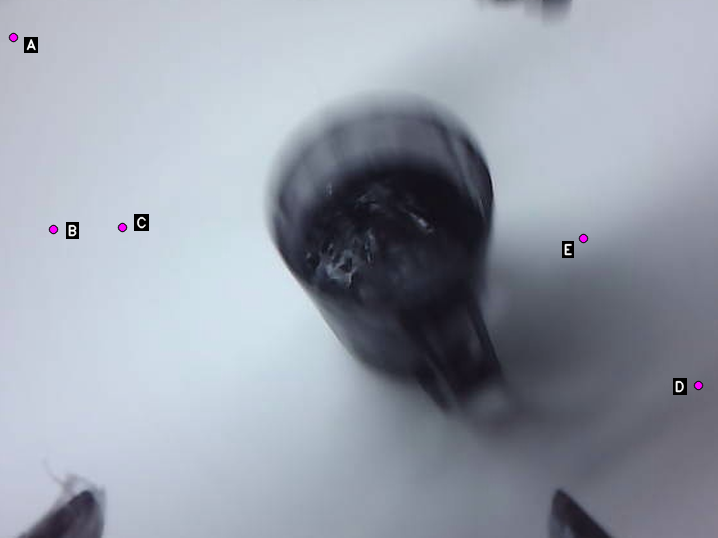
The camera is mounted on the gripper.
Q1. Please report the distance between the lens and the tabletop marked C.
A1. 32.6 centimeters

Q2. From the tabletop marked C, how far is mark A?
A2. 17.7 centimeters

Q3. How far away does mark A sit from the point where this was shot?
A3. 39.6 centimeters

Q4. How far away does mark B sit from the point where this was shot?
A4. 33.3 centimeters

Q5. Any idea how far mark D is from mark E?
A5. 8.2 centimeters

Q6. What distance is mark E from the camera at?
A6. 27.9 centimeters

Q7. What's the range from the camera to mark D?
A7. 24.6 centimeters

